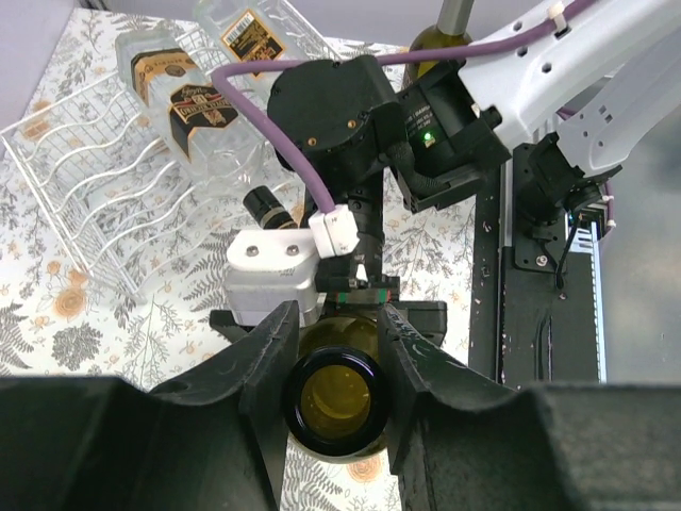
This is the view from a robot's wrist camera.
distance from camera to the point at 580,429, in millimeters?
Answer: From the viewpoint of this photo, the point at 580,429 is 32 millimeters away.
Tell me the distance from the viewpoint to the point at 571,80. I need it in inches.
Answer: Looking through the camera, the point at 571,80 is about 9.7 inches away.
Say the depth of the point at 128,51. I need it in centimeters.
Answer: The point at 128,51 is at a depth of 42.6 centimeters.
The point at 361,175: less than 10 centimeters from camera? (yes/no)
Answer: no
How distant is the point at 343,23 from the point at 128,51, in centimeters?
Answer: As the crow flies, the point at 128,51 to the point at 343,23 is 41.0 centimeters.
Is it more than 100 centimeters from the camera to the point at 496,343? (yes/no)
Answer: no
